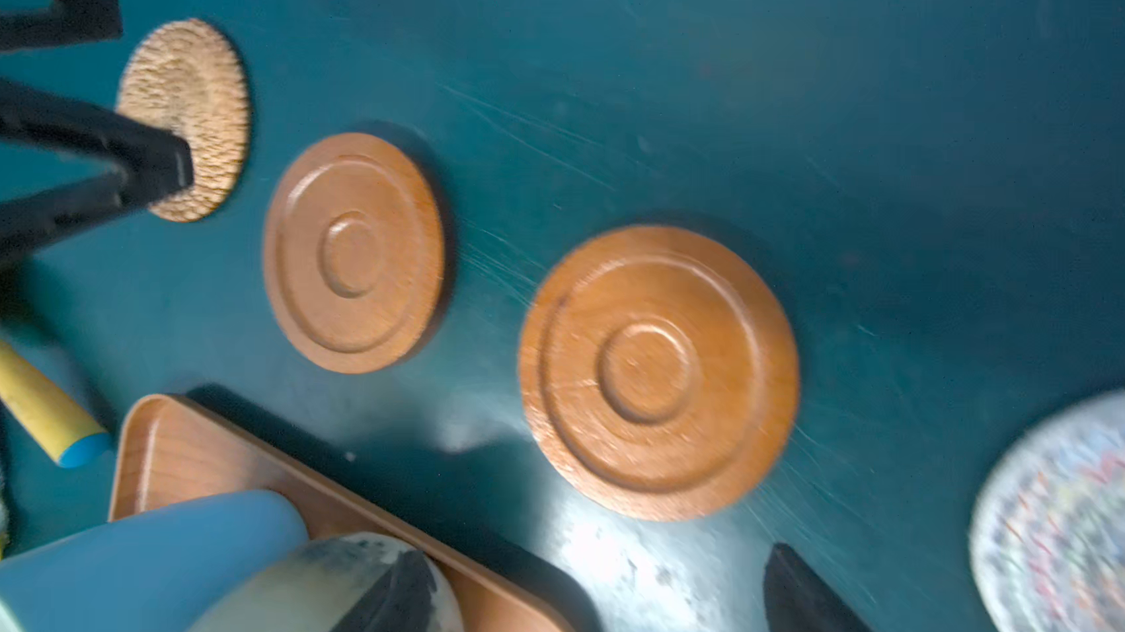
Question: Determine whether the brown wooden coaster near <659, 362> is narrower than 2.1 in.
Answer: No

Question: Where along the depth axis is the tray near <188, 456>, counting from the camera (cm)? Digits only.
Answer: 26.5

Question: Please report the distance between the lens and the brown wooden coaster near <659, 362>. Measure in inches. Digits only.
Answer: 6.9

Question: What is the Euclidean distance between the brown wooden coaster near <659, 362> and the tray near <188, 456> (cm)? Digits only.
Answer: 28.7

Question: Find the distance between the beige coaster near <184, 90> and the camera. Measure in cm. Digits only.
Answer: 25.3

